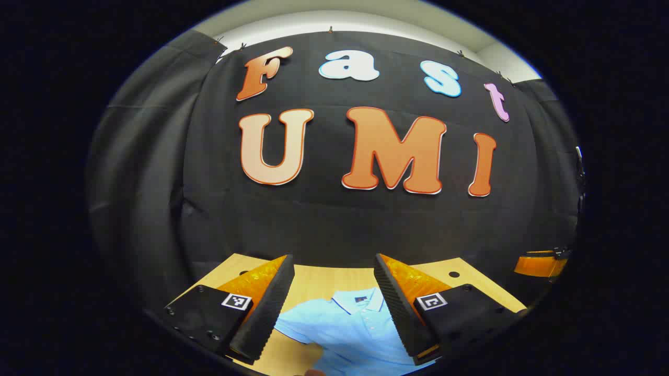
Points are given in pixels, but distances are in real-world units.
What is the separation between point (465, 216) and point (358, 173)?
1.726 ft

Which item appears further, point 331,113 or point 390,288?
point 331,113

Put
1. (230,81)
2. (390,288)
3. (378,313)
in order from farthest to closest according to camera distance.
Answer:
(230,81) → (378,313) → (390,288)

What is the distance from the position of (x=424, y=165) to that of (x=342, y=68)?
0.52 m

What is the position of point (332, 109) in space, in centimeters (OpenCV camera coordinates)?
(-0.4, -32.4, 51.6)

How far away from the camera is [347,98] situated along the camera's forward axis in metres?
0.50

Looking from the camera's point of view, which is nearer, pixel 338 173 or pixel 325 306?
pixel 325 306

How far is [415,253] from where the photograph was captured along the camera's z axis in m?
0.61

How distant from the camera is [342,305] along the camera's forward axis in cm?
40.1

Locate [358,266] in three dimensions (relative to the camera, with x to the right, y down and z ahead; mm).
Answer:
(106, 350, 630)

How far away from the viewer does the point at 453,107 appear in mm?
459

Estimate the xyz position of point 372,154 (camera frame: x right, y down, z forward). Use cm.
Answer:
(13.1, -14.1, 53.2)

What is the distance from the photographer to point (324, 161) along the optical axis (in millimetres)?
557

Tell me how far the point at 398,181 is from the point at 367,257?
1.176 feet

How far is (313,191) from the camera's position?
0.58 m

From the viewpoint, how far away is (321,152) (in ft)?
1.81

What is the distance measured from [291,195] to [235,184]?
0.825 ft

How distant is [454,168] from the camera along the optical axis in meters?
0.52

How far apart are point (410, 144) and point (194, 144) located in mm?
873

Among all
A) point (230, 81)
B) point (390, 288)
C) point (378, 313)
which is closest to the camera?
point (390, 288)

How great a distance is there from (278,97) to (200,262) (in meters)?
0.91

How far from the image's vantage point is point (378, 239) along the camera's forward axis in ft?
1.97
